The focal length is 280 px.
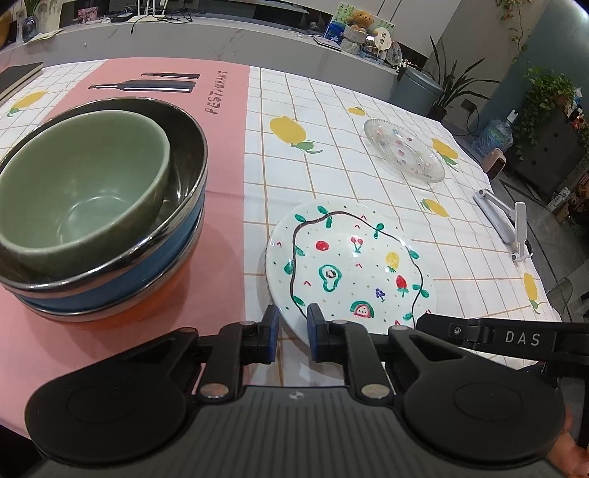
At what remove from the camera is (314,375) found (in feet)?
0.554

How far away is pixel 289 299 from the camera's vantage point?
17.7 centimetres

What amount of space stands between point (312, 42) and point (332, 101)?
3.728 feet

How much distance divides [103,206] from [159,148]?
5.6 centimetres

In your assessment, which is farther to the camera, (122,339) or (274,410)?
(122,339)

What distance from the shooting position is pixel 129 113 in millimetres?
117

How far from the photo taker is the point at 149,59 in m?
0.377

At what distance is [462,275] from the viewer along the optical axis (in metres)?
0.277

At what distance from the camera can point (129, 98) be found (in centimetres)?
12.4

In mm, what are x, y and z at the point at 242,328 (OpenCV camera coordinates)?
(-20, 31, 98)

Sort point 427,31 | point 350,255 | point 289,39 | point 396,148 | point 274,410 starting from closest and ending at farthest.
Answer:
point 274,410 < point 350,255 < point 396,148 < point 289,39 < point 427,31

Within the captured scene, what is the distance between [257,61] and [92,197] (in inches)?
57.59

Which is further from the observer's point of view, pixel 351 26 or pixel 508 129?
pixel 508 129

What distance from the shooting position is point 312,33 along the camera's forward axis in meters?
1.335

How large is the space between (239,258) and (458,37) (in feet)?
7.105

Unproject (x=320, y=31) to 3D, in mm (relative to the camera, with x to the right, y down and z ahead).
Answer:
(160, -1364, 1342)

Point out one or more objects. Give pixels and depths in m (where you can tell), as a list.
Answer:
- white folding phone stand (504, 221): 0.387 m
- clear glass plate (403, 154)

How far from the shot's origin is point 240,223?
0.223m
